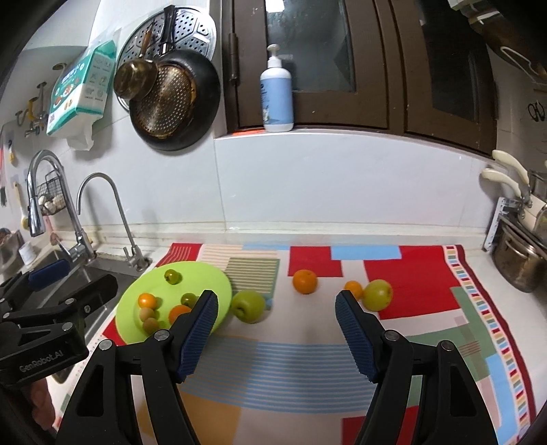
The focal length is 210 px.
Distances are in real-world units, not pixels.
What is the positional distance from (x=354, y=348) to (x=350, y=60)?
513 mm

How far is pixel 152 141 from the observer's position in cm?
36.2

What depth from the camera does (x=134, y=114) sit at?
31.6cm

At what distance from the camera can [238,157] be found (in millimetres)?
393

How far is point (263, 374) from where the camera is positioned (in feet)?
0.72

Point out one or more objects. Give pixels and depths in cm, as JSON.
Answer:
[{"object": "striped mat", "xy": [290, 362], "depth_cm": 23.4}, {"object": "yellow-green apple", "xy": [377, 295], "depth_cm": 27.7}, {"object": "pump bottle", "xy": [277, 99], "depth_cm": 33.5}]

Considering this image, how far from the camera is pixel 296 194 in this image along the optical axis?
0.42m

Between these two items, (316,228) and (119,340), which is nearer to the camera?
(119,340)

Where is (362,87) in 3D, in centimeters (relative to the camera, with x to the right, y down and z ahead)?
(18.7, -32.0, 34.5)

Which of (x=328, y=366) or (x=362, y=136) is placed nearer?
(x=328, y=366)

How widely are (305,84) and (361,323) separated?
18.34 inches

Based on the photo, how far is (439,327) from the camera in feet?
0.77

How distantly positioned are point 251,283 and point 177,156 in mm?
312

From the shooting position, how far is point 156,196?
45.7 cm

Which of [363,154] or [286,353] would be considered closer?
[286,353]

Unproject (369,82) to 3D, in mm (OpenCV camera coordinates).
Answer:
(201, -332, 336)

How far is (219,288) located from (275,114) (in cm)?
33.1

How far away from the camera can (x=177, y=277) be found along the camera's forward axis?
1.210 feet
